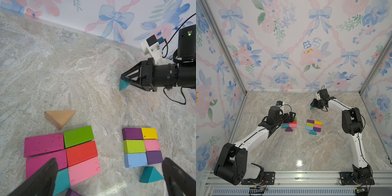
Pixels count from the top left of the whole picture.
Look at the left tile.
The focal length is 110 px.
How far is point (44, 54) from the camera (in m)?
0.283
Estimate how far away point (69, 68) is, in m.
0.303
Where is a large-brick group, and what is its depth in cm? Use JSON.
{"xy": [44, 144], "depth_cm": 19.4}
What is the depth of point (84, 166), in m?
0.209
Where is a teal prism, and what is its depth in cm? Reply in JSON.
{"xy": [123, 86], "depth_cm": 35.8}
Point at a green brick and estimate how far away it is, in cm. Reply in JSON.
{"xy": [78, 136], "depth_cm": 22.5}
